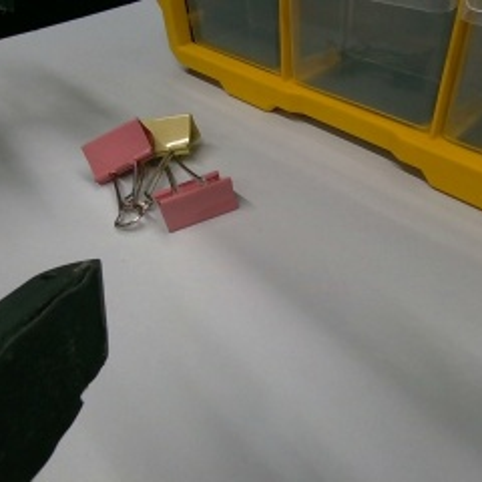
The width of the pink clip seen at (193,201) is 2.3 cm.
